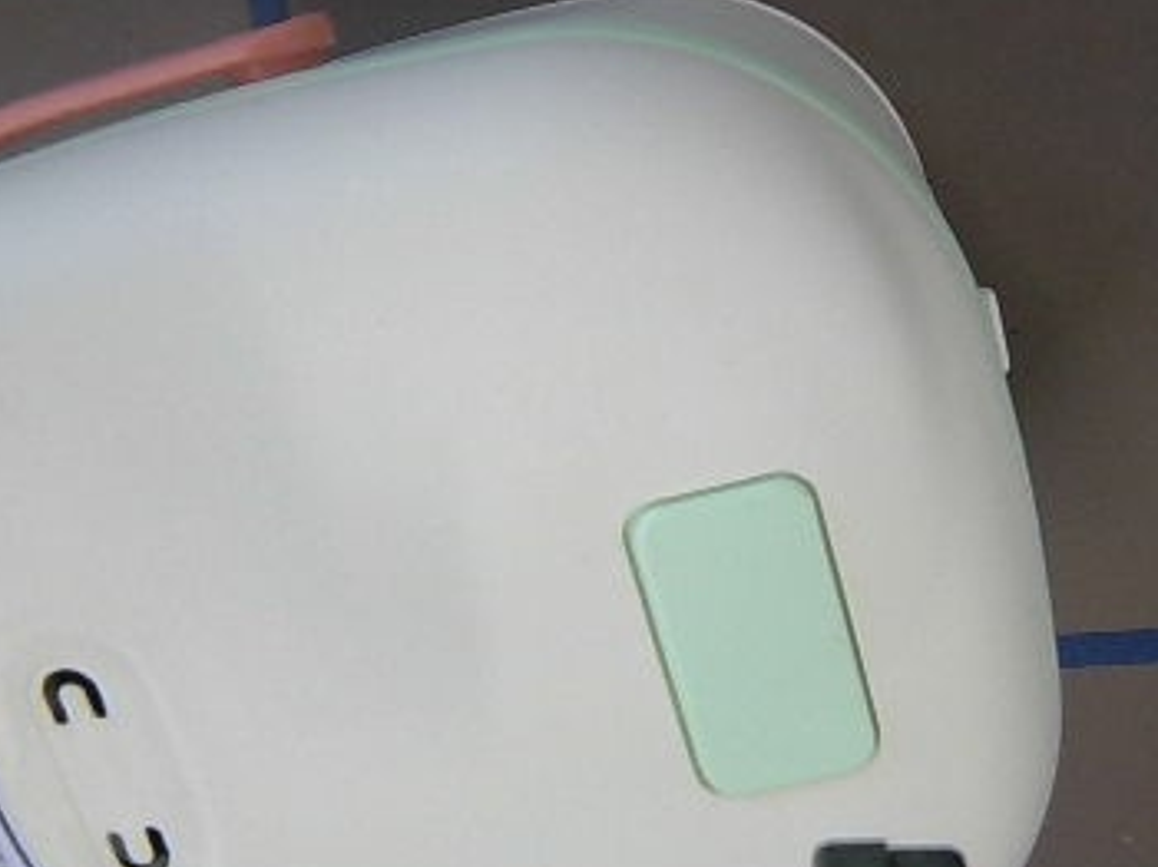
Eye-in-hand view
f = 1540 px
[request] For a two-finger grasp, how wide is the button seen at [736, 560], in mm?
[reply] about 26 millimetres
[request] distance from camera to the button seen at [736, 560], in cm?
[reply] about 20.8 centimetres
